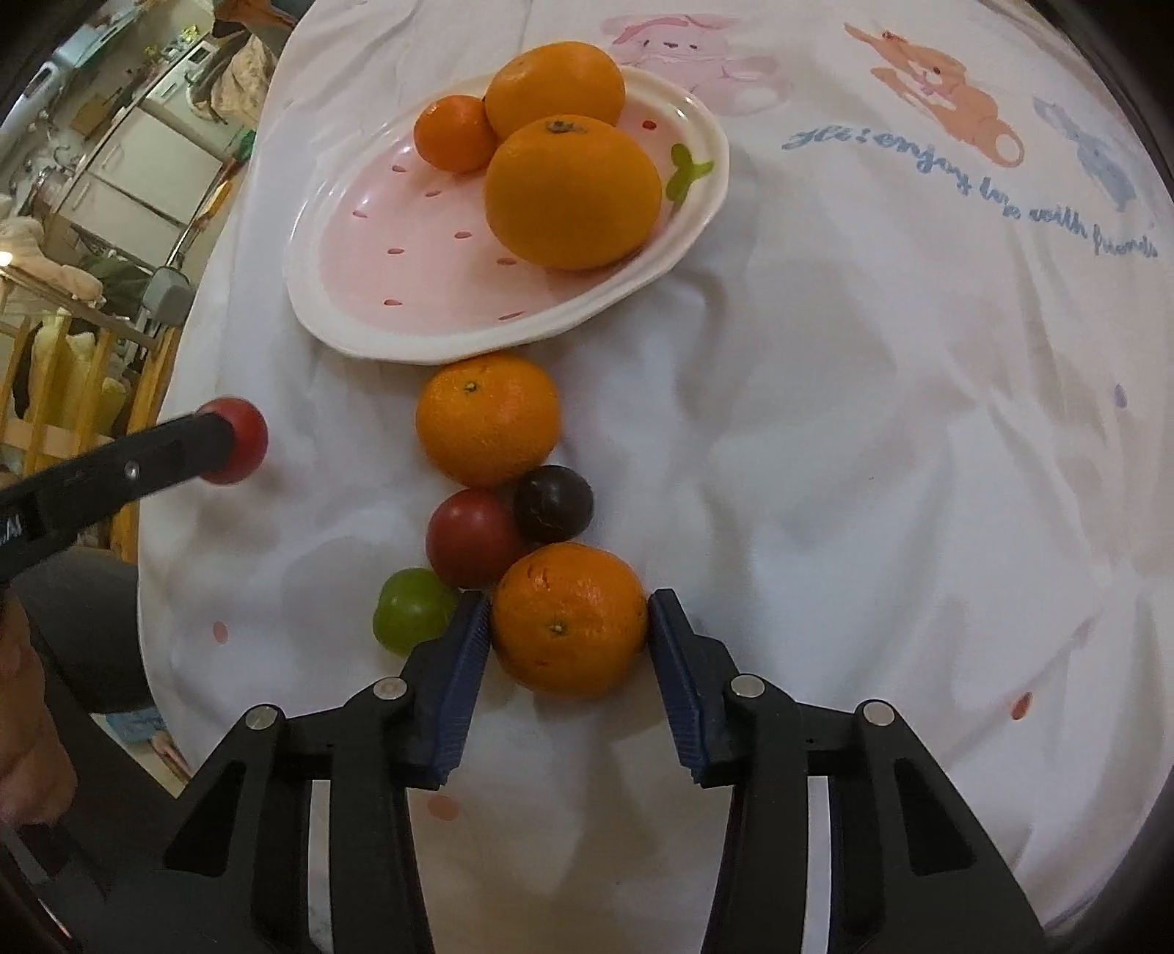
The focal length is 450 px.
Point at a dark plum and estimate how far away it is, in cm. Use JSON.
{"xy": [552, 503], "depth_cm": 12.8}
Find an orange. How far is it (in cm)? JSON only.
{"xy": [486, 419], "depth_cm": 12.3}
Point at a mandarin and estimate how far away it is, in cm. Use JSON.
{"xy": [569, 621], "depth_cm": 10.4}
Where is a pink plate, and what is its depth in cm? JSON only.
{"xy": [382, 257], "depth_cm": 17.9}
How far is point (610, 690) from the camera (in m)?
0.118
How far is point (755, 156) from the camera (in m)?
0.134
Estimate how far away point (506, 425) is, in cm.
12.3
